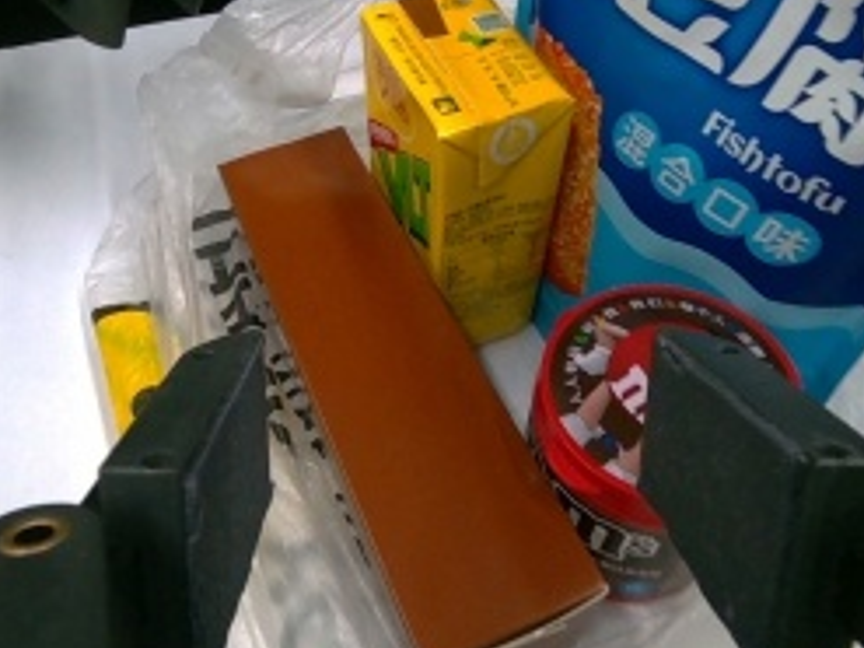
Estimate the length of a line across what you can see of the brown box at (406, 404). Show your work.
Actual size ≈ 4.7 cm
Endpoints: (326, 439), (484, 372)
Size in pixels = √((484 − 326)² + (439 − 372)²) = 172 px
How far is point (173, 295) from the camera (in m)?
0.264
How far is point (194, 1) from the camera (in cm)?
27.9
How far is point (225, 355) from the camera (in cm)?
9.3
